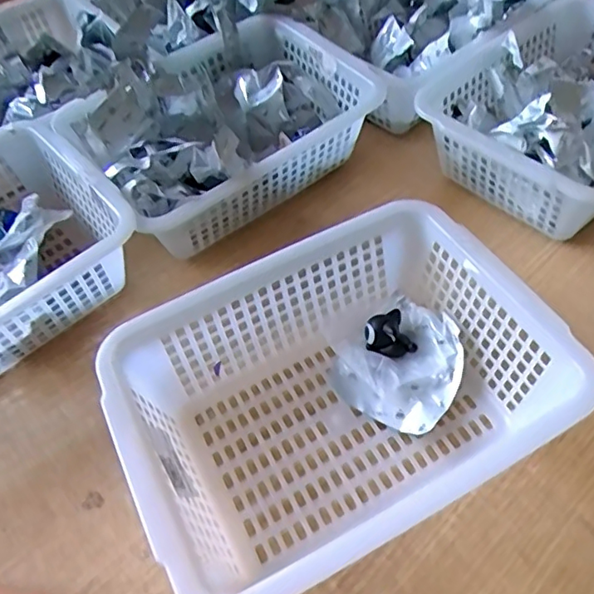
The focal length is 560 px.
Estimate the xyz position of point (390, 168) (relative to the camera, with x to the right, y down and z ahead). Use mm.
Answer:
(101, -138, 600)

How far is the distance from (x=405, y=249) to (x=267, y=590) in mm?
262

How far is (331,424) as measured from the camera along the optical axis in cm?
40.2

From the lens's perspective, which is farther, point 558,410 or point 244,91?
point 244,91

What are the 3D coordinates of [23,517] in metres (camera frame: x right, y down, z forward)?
(-0.190, 0.153, 0.389)

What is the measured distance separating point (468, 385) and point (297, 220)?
24.5cm

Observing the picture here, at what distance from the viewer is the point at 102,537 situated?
1.232ft

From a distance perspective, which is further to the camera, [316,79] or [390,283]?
[316,79]

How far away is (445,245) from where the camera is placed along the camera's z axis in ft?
1.327

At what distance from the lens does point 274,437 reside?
40.1 cm

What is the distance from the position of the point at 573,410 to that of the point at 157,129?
16.26 inches

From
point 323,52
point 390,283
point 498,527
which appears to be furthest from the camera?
point 323,52

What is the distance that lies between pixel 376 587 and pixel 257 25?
21.36 inches

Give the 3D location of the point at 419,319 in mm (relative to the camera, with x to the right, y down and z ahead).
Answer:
(95, 17, 434)

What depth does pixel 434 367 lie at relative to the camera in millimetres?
411

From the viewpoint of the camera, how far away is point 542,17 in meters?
0.576

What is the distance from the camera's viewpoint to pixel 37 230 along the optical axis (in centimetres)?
51.4

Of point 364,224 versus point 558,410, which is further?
point 364,224

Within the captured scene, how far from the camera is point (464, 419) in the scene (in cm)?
39.6

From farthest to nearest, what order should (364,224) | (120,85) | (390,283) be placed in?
(120,85) > (390,283) > (364,224)

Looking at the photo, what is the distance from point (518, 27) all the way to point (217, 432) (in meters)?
0.492

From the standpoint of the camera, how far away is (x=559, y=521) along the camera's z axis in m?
0.357

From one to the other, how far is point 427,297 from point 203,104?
0.923ft
